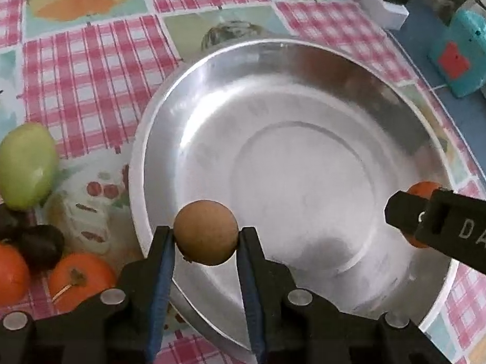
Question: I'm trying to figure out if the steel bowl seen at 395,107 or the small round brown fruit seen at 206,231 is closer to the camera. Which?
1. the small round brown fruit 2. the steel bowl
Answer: 1.

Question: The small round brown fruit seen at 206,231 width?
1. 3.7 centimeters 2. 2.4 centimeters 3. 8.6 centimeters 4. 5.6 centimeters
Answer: 2.

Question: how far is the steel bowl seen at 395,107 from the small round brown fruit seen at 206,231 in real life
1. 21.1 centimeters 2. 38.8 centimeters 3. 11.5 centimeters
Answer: 1.

